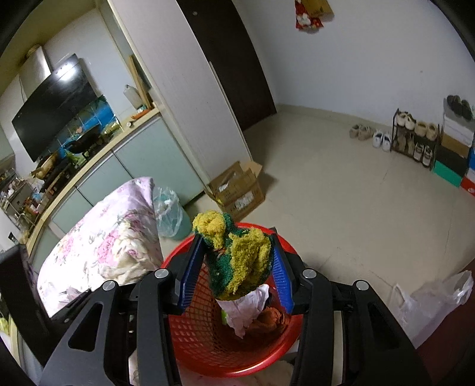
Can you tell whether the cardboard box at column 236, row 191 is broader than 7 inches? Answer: Yes
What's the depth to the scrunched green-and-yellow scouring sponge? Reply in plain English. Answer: Relative to the camera, the scrunched green-and-yellow scouring sponge sits at a depth of 4.0 inches.
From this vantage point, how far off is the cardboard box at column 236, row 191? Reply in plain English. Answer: The depth at the cardboard box at column 236, row 191 is 40.5 inches.
